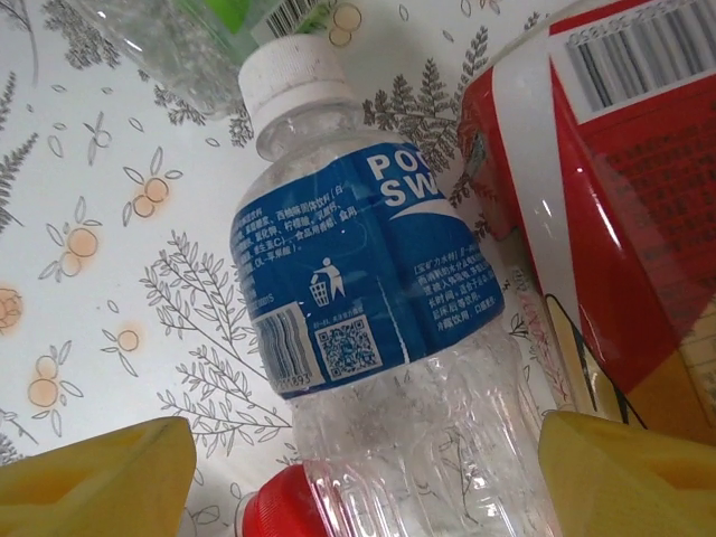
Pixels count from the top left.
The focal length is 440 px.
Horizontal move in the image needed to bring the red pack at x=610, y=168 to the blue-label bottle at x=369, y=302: left.
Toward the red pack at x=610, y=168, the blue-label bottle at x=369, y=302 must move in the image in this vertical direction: up.
